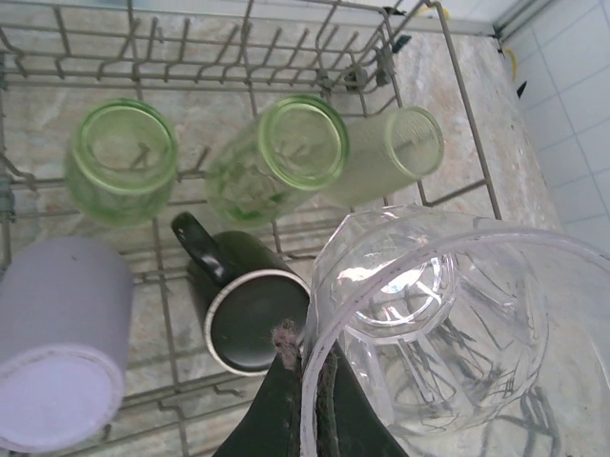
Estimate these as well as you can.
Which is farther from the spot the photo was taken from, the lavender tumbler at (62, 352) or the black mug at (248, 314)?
The black mug.

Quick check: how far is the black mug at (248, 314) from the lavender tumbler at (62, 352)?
About 107 millimeters.

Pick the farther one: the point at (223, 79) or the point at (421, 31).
The point at (421, 31).

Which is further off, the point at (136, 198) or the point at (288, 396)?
The point at (136, 198).

